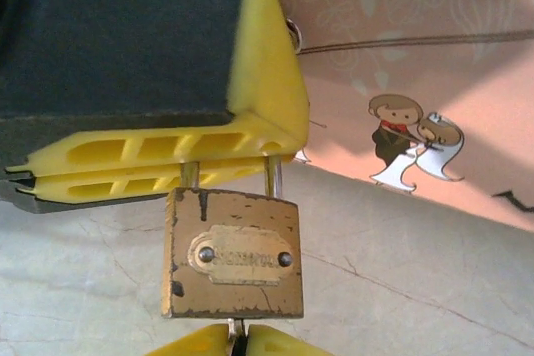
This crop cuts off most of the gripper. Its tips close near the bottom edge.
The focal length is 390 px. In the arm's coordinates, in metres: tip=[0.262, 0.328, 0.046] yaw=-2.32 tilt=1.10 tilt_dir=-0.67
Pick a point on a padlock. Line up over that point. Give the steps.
Padlock: at (233, 253)
Going straight down, the gripper lands at: (238, 347)
Offset right in the picture ≈ 0.004 m
Offset up in the picture ≈ 0.008 m
Picture right, in the arm's axes = (cos(yaw), sin(yaw)) = (cos(-2.32), sin(-2.32)) = (-0.681, -0.732)
Picture up, in the arm's axes = (-sin(yaw), cos(yaw)) = (0.732, -0.681)
Move = offset right · picture right + offset up · picture up = 0.004 · (-0.681, -0.732) + 0.008 · (0.732, -0.681) = (0.003, -0.008) m
New position = tip + move = (0.262, 0.328) + (0.003, -0.008) = (0.265, 0.320) m
Distance to move = √(0.003² + (-0.008)²) = 0.009 m
Lined up to begin with (within 0.02 m)? 0.009 < 0.02, so yes
